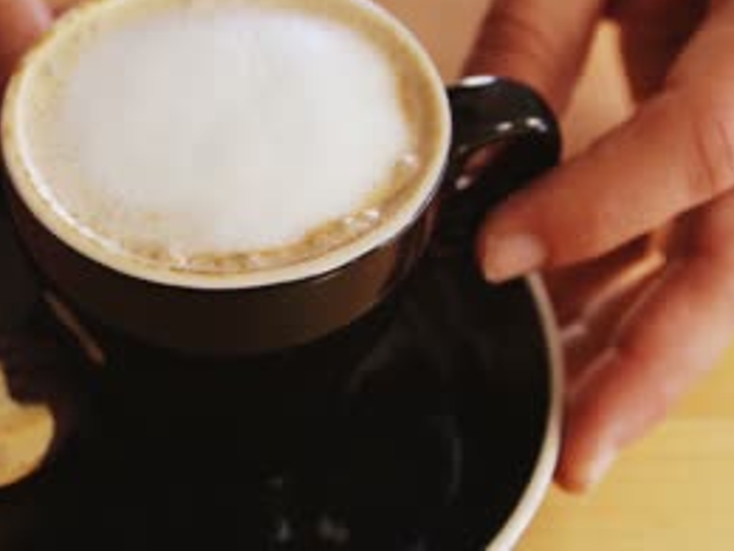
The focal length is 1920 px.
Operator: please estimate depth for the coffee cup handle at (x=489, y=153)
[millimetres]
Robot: 406 mm.
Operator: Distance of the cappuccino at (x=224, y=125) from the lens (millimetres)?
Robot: 383 mm.
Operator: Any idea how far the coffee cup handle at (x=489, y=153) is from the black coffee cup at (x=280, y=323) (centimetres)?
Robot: 6.5 cm.
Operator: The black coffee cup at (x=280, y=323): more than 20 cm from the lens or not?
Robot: Yes.
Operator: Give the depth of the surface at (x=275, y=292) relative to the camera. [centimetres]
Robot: 36.3 cm.
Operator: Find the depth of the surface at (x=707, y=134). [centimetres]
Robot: 40.8 cm.
